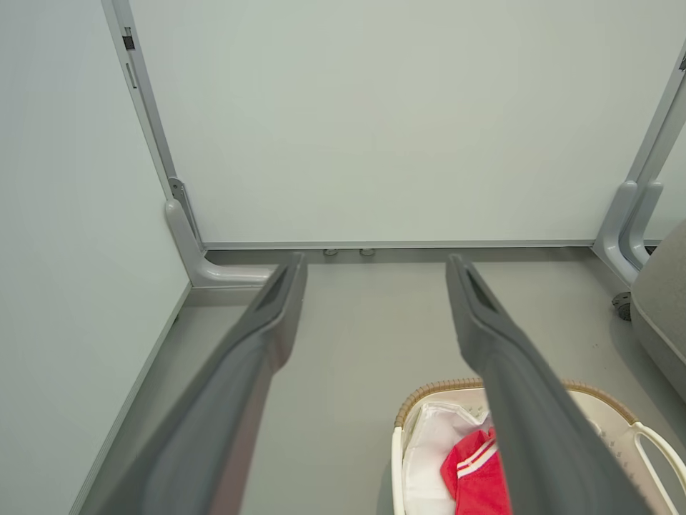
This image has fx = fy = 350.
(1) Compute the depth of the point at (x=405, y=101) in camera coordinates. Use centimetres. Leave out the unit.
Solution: 61.8
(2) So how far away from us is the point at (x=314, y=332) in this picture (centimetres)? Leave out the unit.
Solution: 70.6
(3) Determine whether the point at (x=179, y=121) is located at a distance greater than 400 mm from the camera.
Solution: Yes
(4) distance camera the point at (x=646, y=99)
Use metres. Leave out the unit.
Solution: 0.606
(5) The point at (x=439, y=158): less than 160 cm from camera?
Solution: Yes
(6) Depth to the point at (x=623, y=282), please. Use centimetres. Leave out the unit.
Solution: 71.8
